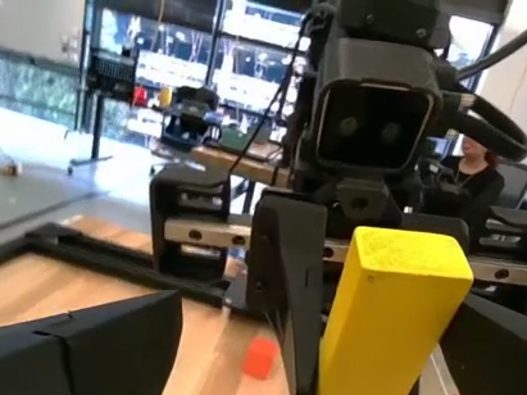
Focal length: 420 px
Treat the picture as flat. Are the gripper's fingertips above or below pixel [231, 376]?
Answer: Above.
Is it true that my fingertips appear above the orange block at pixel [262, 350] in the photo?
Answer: Yes.
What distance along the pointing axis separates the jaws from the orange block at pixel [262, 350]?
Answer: 31.1 cm.
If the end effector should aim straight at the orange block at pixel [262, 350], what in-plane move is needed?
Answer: 1.8 cm to the left; 23.6 cm down.
